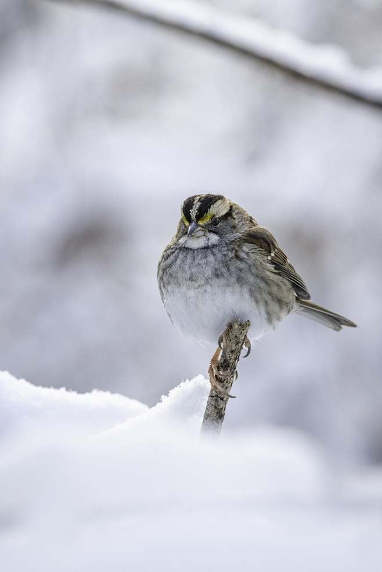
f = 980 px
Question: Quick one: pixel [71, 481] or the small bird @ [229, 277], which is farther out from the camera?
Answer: the small bird @ [229, 277]

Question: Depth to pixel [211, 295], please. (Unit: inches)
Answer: 21.0 inches

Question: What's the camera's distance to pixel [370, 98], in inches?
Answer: 12.7 inches

